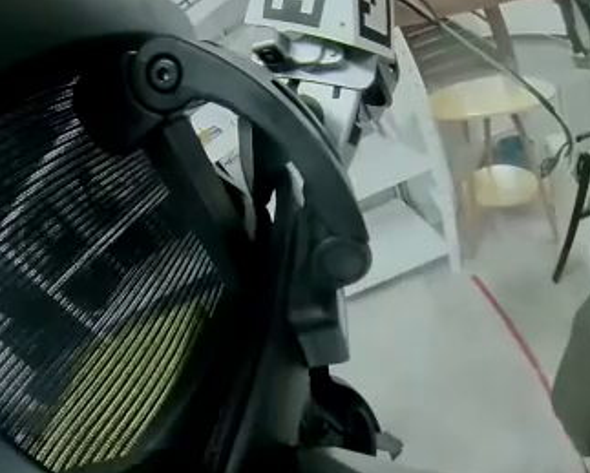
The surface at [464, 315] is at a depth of 3.8 feet.
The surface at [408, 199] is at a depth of 5.7 feet.
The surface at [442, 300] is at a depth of 4.2 feet.
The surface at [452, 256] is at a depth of 4.4 feet.
